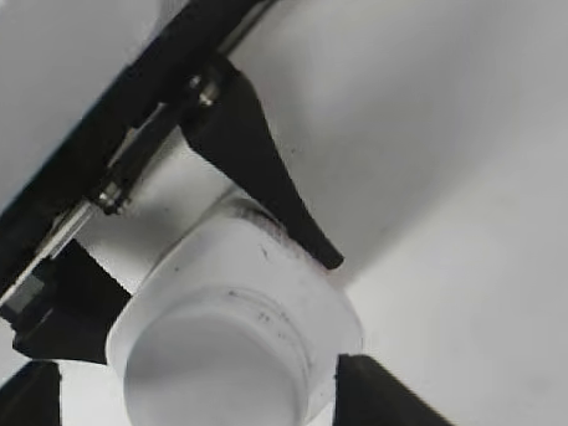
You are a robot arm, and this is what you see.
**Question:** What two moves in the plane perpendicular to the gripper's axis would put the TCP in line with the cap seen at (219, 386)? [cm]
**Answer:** 0.4 cm right, then 0.0 cm up

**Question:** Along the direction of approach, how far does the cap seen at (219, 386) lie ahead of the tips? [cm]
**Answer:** 0.5 cm

